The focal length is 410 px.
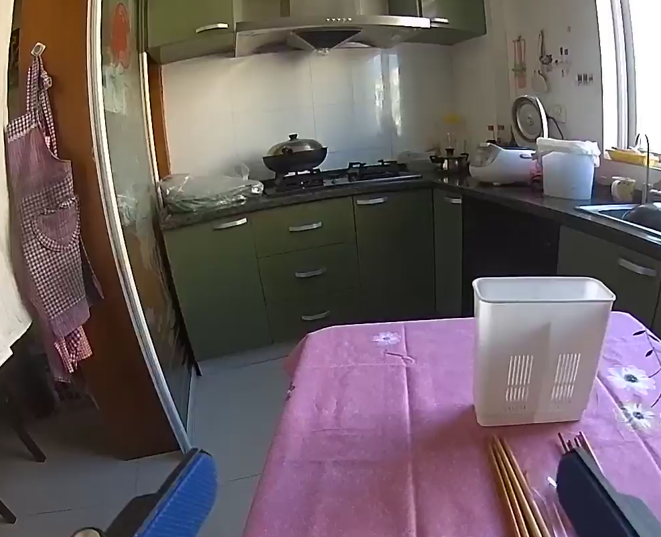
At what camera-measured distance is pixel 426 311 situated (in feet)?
7.16

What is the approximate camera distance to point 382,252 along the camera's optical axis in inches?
79.26

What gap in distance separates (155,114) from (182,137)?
22.3 centimetres

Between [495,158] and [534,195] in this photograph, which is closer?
[534,195]

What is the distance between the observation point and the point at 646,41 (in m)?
1.18

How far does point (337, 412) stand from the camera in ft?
1.58

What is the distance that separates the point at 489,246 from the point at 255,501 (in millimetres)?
1427

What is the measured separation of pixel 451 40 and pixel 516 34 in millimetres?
450

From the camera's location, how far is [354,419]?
1.519 feet

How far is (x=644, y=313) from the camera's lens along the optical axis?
32.53 inches

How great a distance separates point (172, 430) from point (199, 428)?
223 millimetres

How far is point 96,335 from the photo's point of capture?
1.25 m

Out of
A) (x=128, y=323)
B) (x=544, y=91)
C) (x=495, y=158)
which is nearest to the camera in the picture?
(x=128, y=323)

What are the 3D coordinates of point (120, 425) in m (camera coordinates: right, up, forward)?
(-0.832, -0.560, 1.364)

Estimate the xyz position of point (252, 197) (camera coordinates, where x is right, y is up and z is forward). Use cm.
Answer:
(-36.7, 33.5, 189.0)

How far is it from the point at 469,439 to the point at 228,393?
5.225 feet

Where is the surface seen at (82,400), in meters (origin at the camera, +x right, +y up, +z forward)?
(-1.349, -0.626, 1.831)

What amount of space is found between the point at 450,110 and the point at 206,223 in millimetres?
1659

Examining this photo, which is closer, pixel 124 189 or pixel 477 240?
pixel 124 189

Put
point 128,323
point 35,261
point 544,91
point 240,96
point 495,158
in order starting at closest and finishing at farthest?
1. point 35,261
2. point 128,323
3. point 495,158
4. point 544,91
5. point 240,96

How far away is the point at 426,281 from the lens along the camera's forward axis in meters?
2.12

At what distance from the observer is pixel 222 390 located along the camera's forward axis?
1.84 m

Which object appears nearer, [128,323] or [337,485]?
[337,485]
